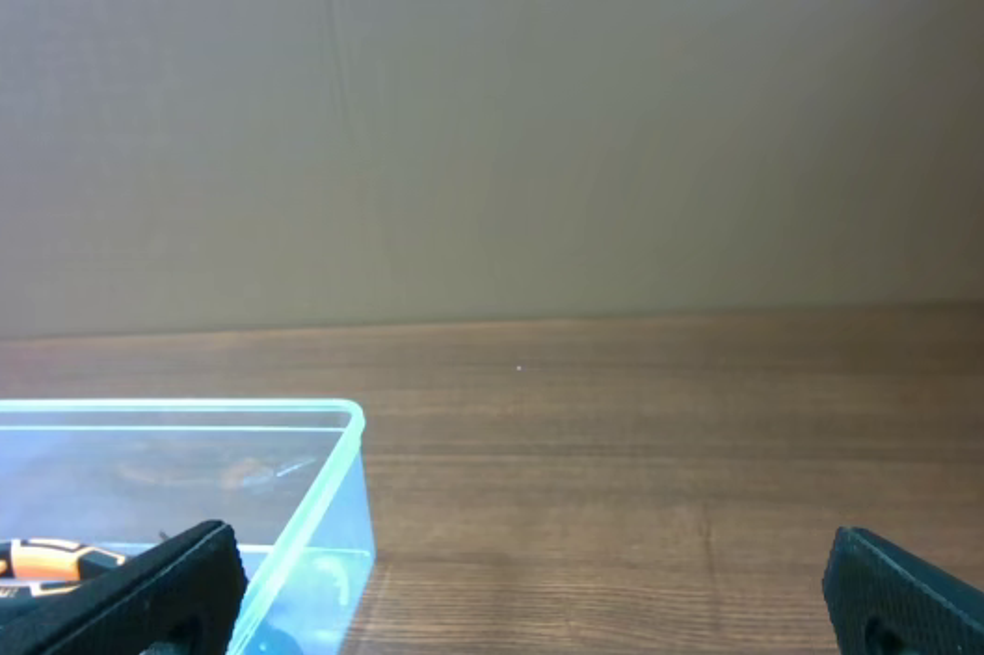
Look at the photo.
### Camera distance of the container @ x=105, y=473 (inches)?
13.6 inches.

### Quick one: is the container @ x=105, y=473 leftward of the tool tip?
Yep.

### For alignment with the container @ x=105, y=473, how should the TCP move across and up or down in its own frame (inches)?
9.8 inches to the left, 5.8 inches down.

